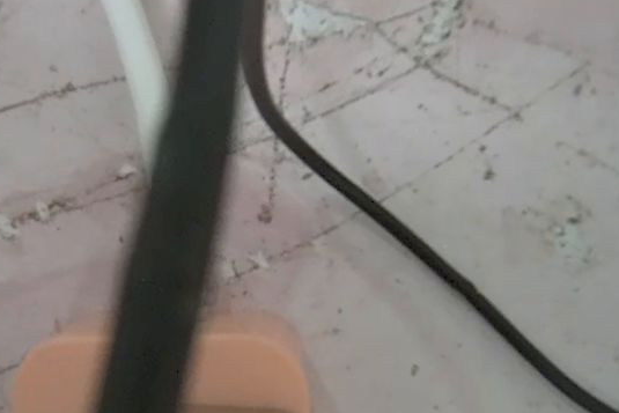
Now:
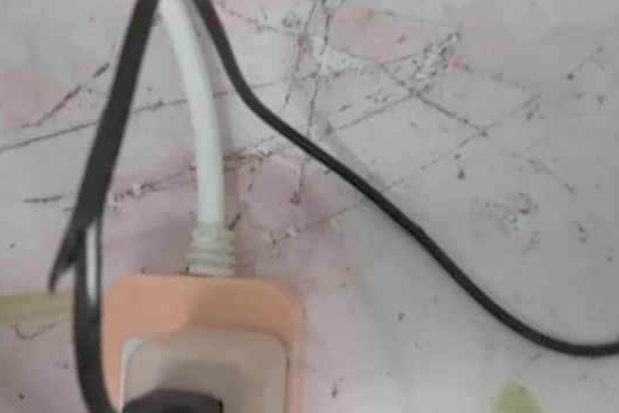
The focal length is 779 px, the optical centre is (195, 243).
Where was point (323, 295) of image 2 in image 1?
[307, 344]
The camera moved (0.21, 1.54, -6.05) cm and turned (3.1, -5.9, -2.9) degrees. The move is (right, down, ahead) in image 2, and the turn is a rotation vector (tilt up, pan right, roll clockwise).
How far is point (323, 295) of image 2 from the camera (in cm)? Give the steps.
Match in image 1: (307, 344)
Lens distortion: small, but non-square pixels can throw off triangulation
Depth ≈ 20.9 cm
